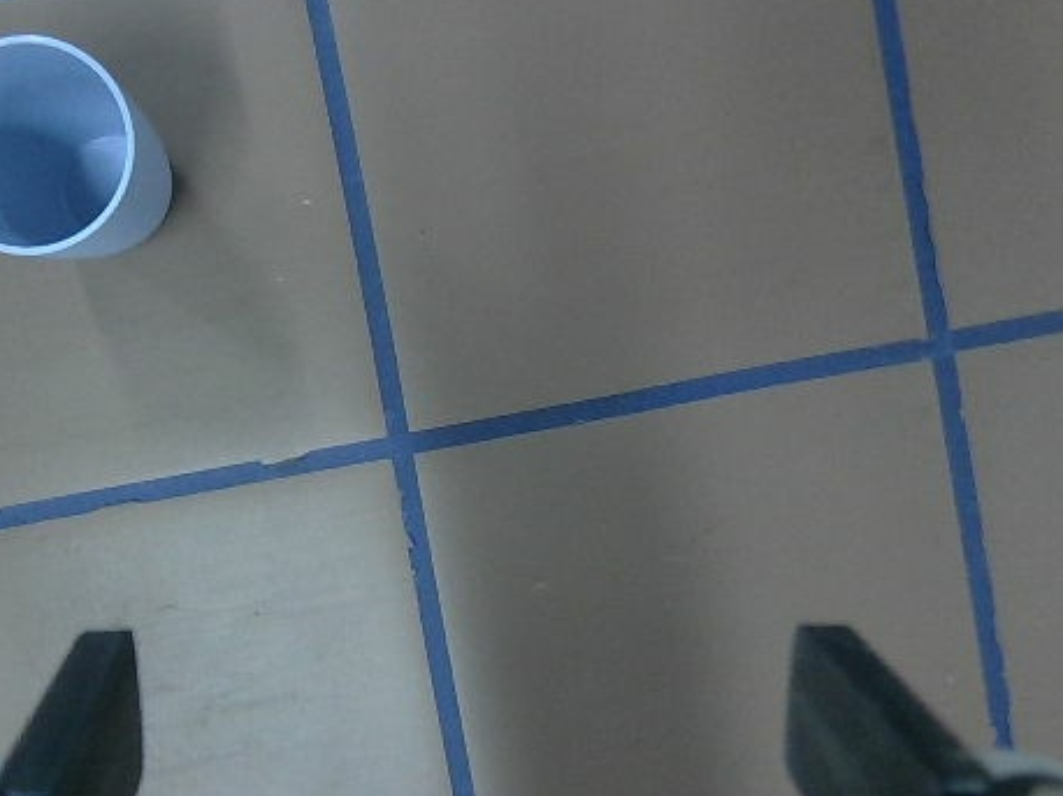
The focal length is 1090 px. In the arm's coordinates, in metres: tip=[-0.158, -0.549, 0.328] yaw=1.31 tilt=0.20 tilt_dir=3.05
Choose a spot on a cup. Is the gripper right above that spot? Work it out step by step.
Cup: pixel (42, 163)
Where the gripper would land: (452, 467)
Gap right in the picture ≈ -0.174 m
Gap up in the picture ≈ 0.134 m
Picture right, in the arm's axes = (cos(yaw), sin(yaw)) = (cos(1.31), sin(1.31)) = (0.258, 0.966)
Picture up, in the arm's axes = (-sin(yaw), cos(yaw)) = (-0.966, 0.258)
Move = gap right × picture right + gap up × picture up = -0.174 × (0.258, 0.966) + 0.134 × (-0.966, 0.258) = (-0.174, -0.134) m
Target = tip + move = (-0.158, -0.549) + (-0.174, -0.134) = (-0.332, -0.683) m
Distance to move = √((-0.174)² + (-0.134)²) = 0.220 m
Lined up (within 0.02 m)? 0.220 ≥ 0.02, so no
